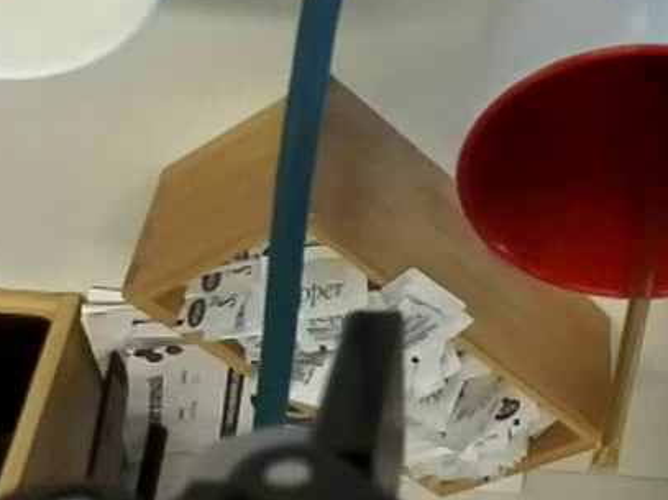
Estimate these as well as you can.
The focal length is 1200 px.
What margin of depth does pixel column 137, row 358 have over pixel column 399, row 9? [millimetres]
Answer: 150
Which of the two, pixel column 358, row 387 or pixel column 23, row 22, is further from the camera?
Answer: pixel column 23, row 22
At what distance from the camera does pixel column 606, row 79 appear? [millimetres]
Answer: 332
